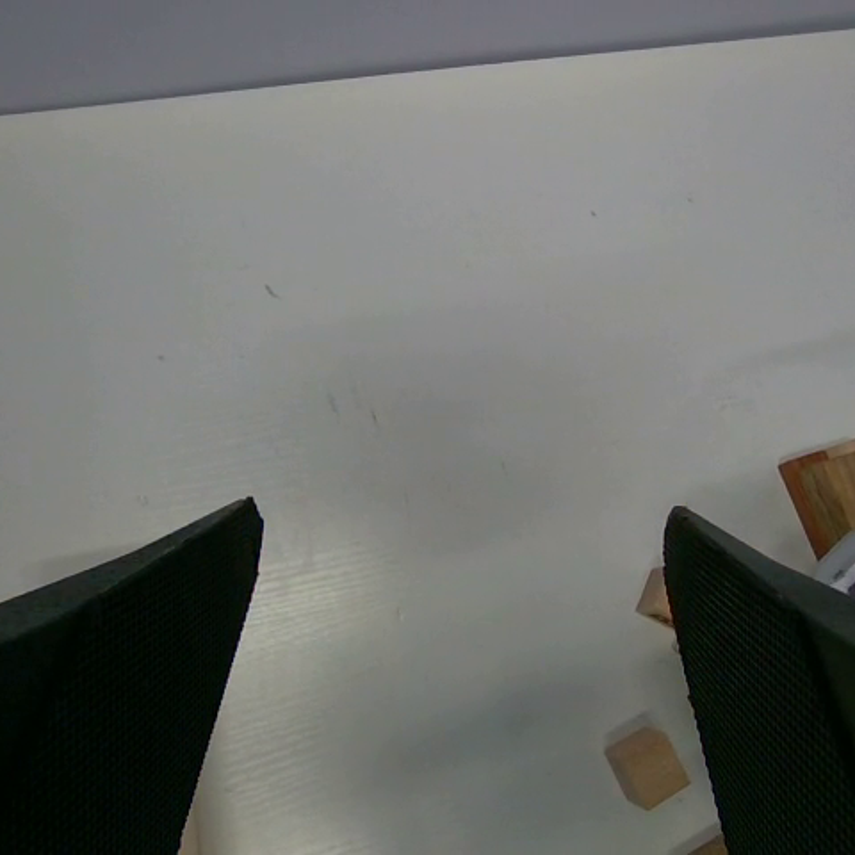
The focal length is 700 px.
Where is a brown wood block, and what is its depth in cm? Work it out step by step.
Pixel: (643, 761)
Edges: (618, 782), (673, 753)
Size in the image = √((673 - 618)² + (782 - 753)²) = 62 px
Actual size ≈ 3.5 cm
Distance from the camera = focal length · actual size / size in the image = 700 · 3.5 / 62 = 39.5 cm
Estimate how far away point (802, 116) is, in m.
0.578
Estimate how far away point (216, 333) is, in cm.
44.0
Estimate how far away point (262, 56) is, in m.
0.480
